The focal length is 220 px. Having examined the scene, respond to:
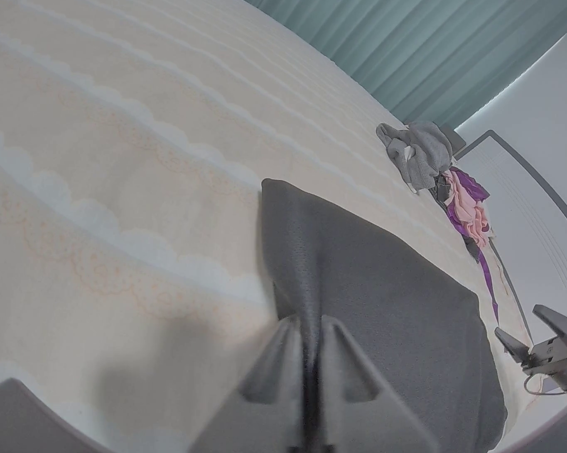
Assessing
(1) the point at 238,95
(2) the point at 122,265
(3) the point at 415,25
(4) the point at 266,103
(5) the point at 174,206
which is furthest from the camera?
(3) the point at 415,25

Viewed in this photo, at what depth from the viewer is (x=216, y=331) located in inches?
3.45

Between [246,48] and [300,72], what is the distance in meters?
0.14

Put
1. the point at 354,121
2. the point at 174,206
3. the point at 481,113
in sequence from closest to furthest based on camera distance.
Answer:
1. the point at 174,206
2. the point at 354,121
3. the point at 481,113

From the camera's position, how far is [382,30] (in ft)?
3.07

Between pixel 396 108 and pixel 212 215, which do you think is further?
pixel 396 108

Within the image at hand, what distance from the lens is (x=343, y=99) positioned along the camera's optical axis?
0.46 metres

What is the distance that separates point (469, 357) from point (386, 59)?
5.318 feet

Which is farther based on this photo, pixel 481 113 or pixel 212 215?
pixel 481 113

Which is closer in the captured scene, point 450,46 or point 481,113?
point 450,46

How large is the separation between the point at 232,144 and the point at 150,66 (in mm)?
111

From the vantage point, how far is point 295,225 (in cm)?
11.8

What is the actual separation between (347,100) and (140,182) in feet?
1.79

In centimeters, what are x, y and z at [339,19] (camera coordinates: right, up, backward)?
(31.2, 128.4, -95.0)

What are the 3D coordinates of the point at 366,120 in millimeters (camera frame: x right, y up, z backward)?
(203, 264, -473)

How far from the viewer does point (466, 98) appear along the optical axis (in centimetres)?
108.5

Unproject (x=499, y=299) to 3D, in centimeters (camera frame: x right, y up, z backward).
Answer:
(61.6, -23.2, -42.5)

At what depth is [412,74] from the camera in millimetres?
1099

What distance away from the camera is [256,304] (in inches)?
4.08

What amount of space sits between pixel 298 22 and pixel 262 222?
61.54 inches

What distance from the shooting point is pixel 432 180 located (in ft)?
1.15

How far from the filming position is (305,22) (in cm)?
101.0

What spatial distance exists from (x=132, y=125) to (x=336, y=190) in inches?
6.82
